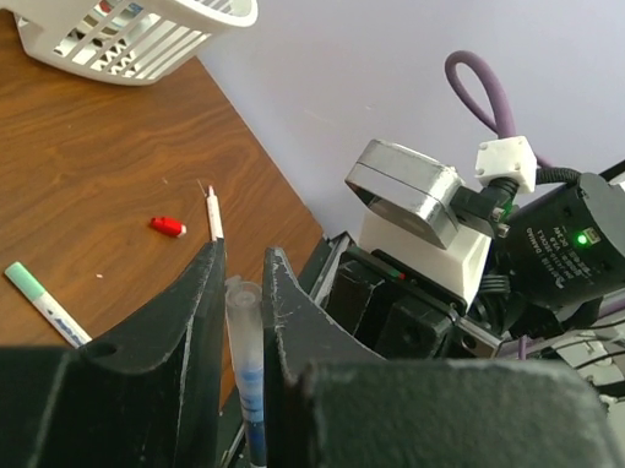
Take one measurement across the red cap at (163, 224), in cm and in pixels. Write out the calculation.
True size ~ 3.9 cm
Edge pixels: (151, 220), (186, 232)
Size in pixels = sqrt((186 - 151)**2 + (232 - 220)**2) = 37 px
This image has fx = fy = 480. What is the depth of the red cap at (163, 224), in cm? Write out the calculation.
Depth = focal length * true size / size in pixels = 480 * 3.9 / 37 = 50.6 cm
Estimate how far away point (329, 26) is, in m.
0.768
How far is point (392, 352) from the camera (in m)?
0.205
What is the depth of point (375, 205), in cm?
21.0
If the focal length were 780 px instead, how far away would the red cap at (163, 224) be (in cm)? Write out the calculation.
Depth = focal length * true size / size in pixels = 780 * 3.9 / 37 = 82.2 cm
